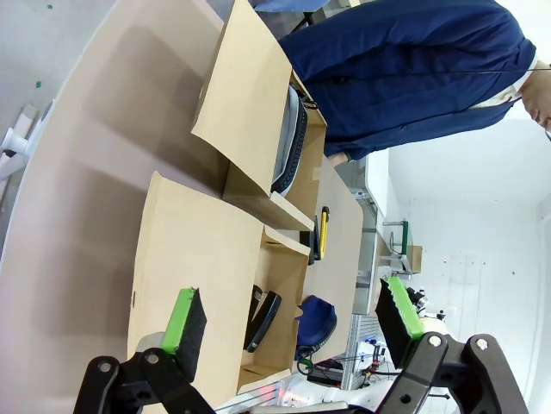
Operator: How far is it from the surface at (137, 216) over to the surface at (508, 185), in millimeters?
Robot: 3792 millimeters
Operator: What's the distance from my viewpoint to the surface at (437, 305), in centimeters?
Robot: 308 centimeters
